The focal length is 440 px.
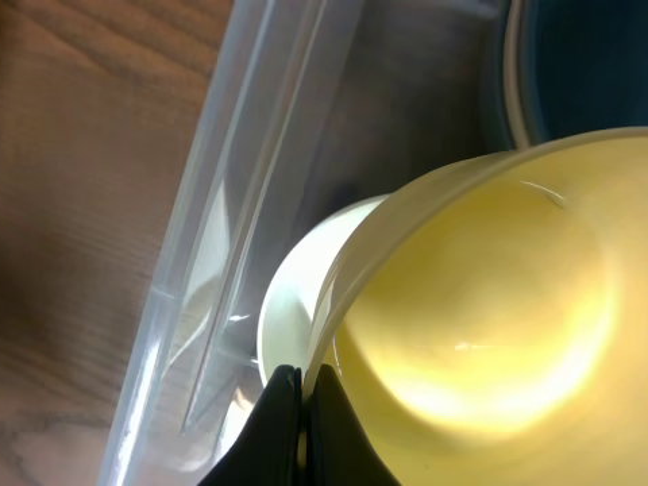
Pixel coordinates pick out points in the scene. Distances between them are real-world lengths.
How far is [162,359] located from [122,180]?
100 millimetres

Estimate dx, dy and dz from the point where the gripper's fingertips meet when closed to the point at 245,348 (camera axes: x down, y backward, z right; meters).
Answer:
(0.023, -0.142, -0.038)

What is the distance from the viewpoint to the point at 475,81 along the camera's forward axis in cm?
22.4

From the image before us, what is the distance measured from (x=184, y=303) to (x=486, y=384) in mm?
157

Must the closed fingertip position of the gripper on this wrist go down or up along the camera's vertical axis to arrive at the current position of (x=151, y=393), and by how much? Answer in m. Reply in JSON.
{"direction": "down", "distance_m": 0.049}

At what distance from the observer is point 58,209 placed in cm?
22.8

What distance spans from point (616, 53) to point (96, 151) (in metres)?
0.26

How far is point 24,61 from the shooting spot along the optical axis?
22.0 cm

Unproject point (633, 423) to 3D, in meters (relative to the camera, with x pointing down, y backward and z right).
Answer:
(0.054, -0.135, 0.093)

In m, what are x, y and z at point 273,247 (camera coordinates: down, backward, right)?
(0.002, -0.231, -0.027)

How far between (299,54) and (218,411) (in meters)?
0.20

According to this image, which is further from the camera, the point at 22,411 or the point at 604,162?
the point at 22,411

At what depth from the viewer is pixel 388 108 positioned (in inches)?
8.85

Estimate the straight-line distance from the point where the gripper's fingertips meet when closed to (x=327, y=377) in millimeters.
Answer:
14

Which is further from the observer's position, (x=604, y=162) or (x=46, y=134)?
(x=46, y=134)

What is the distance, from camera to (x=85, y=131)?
224 millimetres

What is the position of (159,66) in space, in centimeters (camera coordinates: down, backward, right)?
(-9.2, -22.2, -8.5)

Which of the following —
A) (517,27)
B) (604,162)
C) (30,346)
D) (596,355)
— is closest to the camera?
(604,162)

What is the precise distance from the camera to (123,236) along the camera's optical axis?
0.23m

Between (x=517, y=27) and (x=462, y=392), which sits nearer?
(x=462, y=392)

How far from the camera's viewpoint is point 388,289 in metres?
0.14

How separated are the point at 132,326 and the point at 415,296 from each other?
0.17m

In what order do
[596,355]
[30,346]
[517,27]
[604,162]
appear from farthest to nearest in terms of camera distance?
[30,346] > [517,27] > [596,355] > [604,162]

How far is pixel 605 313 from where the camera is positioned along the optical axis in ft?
0.46

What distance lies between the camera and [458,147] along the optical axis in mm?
227

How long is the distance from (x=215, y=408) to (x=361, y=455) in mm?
202

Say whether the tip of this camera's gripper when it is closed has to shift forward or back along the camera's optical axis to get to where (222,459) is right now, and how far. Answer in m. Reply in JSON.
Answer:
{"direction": "back", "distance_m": 0.038}
